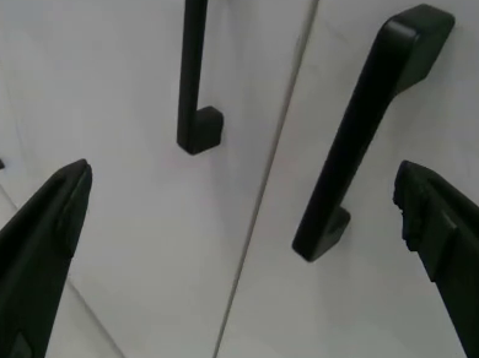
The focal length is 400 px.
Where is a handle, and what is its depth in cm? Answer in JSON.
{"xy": [412, 36], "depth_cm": 9.3}
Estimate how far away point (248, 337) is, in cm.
25.5
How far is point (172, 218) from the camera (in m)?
0.273
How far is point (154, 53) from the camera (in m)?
0.212
